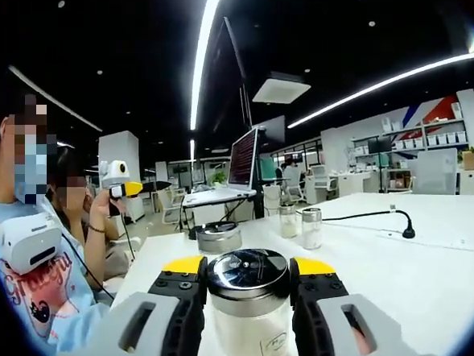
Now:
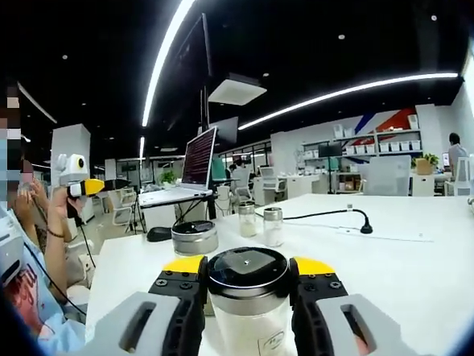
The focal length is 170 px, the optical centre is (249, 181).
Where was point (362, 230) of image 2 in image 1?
[404, 234]
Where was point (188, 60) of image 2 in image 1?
[221, 64]
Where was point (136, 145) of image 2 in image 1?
[186, 148]
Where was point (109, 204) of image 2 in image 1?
[159, 204]
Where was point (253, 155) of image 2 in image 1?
[304, 154]
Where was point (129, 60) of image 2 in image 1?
[168, 69]
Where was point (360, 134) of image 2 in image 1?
[407, 126]
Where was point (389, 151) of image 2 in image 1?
[436, 145]
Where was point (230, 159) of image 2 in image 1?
[282, 158]
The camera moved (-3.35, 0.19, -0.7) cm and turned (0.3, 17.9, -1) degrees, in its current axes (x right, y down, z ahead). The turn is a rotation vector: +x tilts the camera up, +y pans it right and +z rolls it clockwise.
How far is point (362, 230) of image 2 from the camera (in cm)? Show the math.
In image 1: (404, 234)
Lens distortion: too large to triangulate
Depth by eye ~ 36.4 cm
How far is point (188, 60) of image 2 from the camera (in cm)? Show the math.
In image 1: (221, 64)
Lens distortion: too large to triangulate
Depth by eye ~ 53.7 cm
